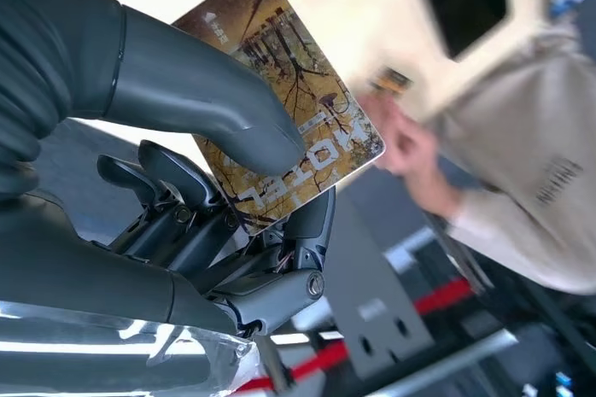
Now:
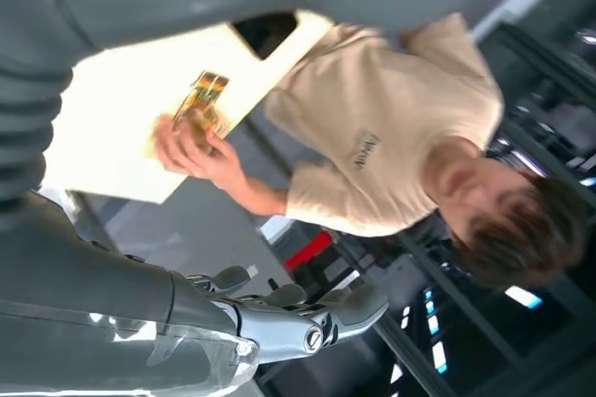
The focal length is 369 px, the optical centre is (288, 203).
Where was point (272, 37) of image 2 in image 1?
[475, 29]
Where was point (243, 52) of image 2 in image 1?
[434, 47]
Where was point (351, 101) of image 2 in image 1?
[539, 123]
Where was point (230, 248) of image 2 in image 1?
[357, 274]
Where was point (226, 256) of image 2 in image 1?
[351, 282]
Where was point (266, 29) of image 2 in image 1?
[471, 16]
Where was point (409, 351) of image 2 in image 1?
out of view
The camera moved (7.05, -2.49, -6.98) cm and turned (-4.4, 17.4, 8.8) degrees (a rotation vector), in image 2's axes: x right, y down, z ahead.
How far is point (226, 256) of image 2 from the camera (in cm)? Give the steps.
Match in image 1: (351, 282)
Lens distortion: small
With the camera's turn undone = (351, 282) rotated by (4.4, -17.4, -8.8) degrees = (247, 250)
Parallax in x = 247 - 226 = 21 px
Pixels from centre = 247 - 288 = -41 px
Depth = (focal length × move right - pixels from centre × move ahead) / parallax = (369 × 7.05 - (-41) × (-6.98)) / 21 = (2601.45 - 286.18) / 21 = 2315.27 / 21 = 110.3 cm
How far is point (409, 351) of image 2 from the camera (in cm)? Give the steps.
Match in image 1: out of view, so can't triangulate
Depth by eye ≈ 309.6 cm
